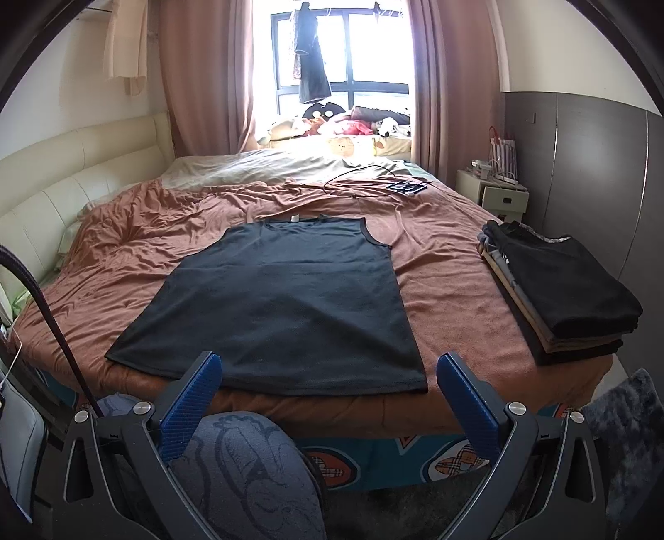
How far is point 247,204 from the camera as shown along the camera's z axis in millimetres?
854

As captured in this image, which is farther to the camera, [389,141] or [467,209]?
[389,141]

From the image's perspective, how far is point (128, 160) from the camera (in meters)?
1.115

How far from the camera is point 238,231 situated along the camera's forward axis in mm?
649

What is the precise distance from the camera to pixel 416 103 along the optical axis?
1.410 m

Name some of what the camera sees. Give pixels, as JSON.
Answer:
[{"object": "brown blanket", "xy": [448, 291]}]

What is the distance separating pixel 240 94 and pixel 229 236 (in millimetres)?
1120

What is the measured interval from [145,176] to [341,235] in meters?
1.478

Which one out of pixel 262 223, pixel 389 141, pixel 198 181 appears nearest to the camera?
pixel 262 223

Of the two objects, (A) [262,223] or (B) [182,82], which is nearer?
(A) [262,223]

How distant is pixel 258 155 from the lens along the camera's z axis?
1.294 m

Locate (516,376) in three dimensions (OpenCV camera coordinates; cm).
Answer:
(30.0, 15.4, 31.9)

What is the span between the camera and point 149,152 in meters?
1.313

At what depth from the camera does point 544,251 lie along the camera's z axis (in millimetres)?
485

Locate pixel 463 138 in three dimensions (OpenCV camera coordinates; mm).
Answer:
(964, -1019, 1500)

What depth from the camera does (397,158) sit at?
69.16 inches

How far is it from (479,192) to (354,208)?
43.64 inches

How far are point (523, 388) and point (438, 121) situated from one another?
176.9 centimetres
